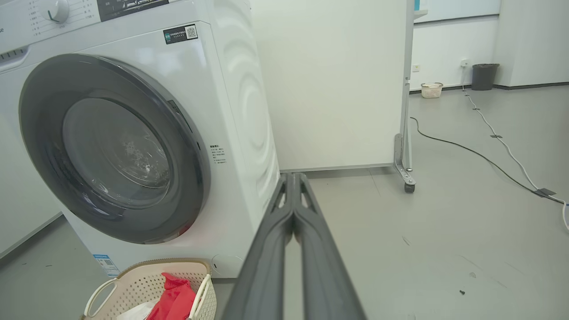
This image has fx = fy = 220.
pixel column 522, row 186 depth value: 836 mm
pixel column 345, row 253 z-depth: 723 mm
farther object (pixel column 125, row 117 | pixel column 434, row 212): pixel column 434, row 212
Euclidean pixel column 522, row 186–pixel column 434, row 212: 413 mm
